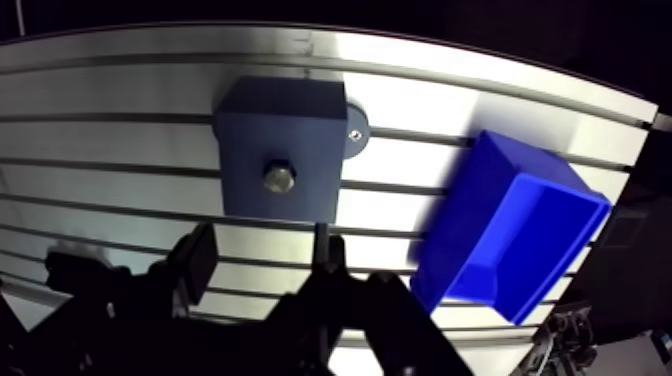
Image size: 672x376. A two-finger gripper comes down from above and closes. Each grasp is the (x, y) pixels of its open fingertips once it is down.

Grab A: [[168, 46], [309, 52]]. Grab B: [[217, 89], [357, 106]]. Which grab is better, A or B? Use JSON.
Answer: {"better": "B", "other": "misses"}

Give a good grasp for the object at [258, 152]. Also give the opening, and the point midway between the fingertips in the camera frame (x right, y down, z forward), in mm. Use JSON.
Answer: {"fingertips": [[216, 142], [351, 165]], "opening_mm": 89, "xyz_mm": [-31, -29, 245]}

